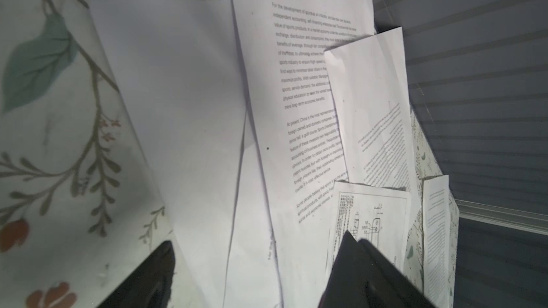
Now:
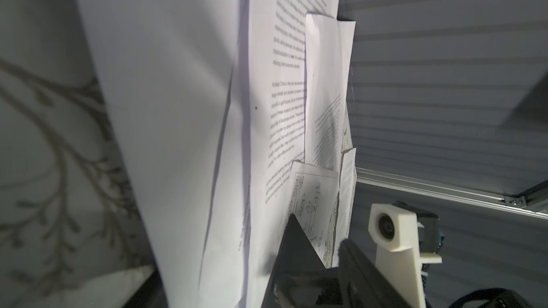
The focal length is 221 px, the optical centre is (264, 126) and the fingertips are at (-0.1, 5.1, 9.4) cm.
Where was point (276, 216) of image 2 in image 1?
[318, 234]
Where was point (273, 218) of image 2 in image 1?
[314, 236]
